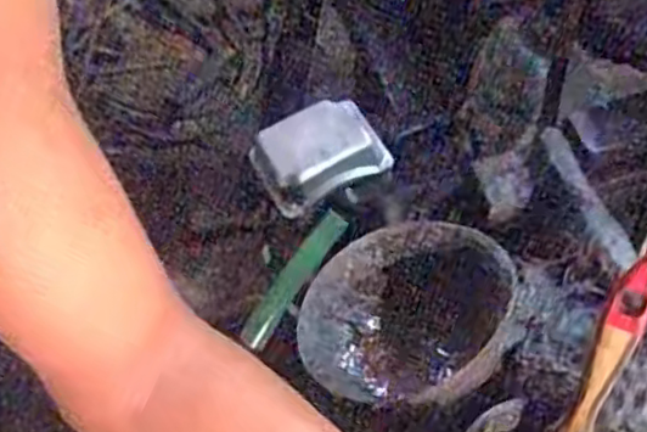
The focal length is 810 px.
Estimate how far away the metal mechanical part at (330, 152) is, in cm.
57.3
